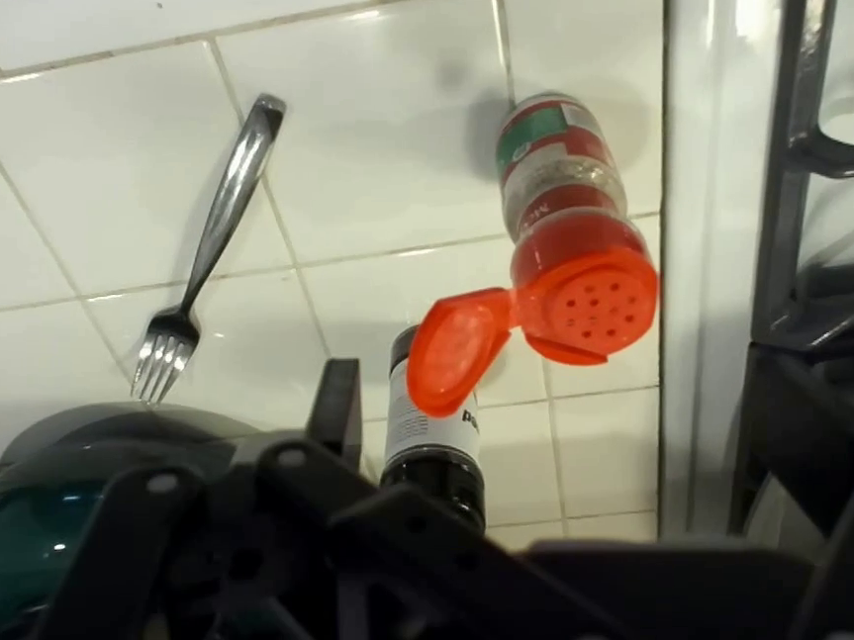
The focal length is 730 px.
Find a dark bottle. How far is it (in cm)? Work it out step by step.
Position in the image: (433, 443)
Endpoints: (387, 429), (478, 429)
Apparent size = 478 - 387 = 91 px
Real size ≈ 4.0 cm
Depth = focal length · real size / apparent size = 730 · 4.0 / 91 = 32.1 cm
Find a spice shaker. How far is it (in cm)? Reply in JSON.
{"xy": [579, 300], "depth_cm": 20.7}
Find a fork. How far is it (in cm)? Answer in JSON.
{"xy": [169, 342], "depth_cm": 36.7}
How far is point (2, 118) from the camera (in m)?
0.304
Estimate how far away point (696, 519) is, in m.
0.465
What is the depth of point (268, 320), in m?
0.367
